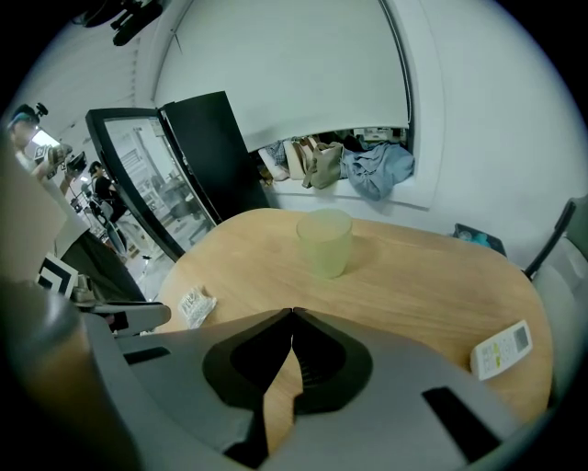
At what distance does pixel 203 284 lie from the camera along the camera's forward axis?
0.983ft

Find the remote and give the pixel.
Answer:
(503, 347)

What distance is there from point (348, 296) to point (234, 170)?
856mm

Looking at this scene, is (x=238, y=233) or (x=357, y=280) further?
(x=238, y=233)

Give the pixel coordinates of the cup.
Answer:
(324, 242)

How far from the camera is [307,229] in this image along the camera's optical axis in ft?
0.682

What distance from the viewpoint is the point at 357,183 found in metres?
0.635

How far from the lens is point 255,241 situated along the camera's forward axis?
0.370m

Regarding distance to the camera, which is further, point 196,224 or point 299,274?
point 196,224

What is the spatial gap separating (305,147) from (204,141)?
58.9 centimetres

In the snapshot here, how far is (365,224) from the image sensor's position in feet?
1.007

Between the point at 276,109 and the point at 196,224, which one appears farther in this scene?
the point at 196,224

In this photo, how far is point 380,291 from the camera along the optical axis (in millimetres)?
190

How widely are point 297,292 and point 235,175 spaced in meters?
0.792

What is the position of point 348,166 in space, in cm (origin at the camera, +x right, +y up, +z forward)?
(28.5, 37.1, 65.8)

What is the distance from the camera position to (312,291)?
8.88 inches

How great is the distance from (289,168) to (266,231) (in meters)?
0.608

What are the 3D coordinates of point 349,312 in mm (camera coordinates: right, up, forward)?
(81, -109, 183)

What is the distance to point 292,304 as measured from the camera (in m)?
0.217
